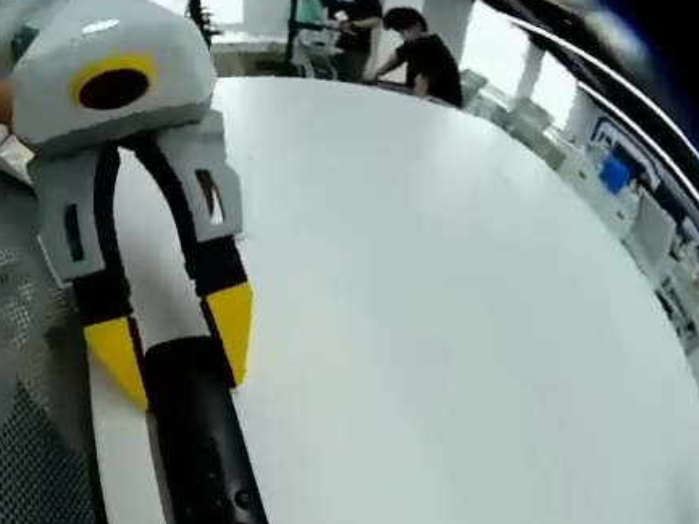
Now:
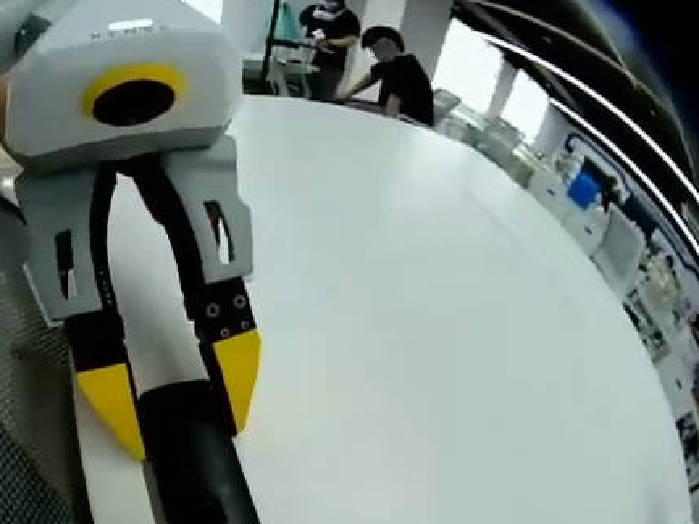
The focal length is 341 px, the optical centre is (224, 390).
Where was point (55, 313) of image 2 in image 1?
[65, 276]
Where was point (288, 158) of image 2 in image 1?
[306, 135]
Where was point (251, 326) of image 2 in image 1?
[242, 279]
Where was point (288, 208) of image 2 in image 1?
[302, 181]
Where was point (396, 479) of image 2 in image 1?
[399, 443]
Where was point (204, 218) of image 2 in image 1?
[195, 184]
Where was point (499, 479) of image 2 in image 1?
[514, 454]
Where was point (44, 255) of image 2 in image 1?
[53, 225]
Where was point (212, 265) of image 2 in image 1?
[203, 225]
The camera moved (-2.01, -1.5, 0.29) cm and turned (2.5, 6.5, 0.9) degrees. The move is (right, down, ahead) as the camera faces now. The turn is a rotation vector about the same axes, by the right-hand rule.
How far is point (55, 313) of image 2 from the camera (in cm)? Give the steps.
Match in image 1: (65, 276)
Lens distortion: too large to triangulate
Depth ≈ 11.9 cm
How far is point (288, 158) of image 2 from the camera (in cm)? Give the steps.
Match in image 1: (306, 135)
Lens distortion: too large to triangulate
Depth ≈ 33.7 cm
